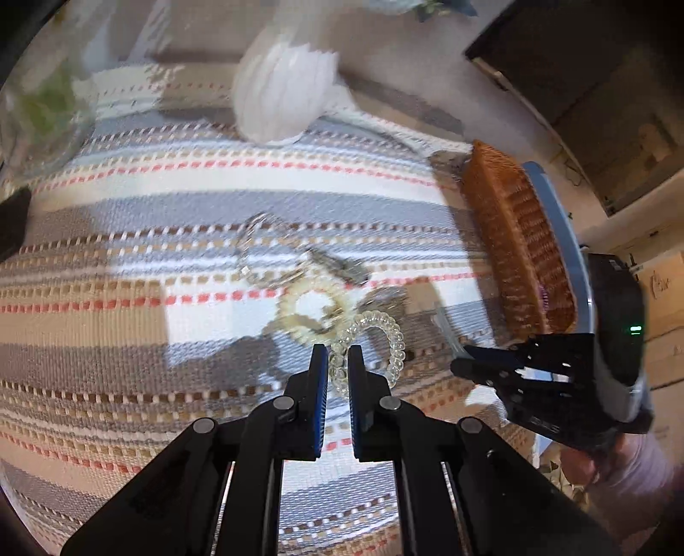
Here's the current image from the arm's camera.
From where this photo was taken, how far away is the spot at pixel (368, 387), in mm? Looks like 89 millimeters.
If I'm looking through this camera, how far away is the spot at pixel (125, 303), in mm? That's 146 millimeters.
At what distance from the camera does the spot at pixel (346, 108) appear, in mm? 277 millimeters, roughly.
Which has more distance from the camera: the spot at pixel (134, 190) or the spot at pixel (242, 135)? The spot at pixel (242, 135).
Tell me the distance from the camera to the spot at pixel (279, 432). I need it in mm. Approximately 70 millimeters.
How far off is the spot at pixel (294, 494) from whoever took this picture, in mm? Looks like 151 millimeters.
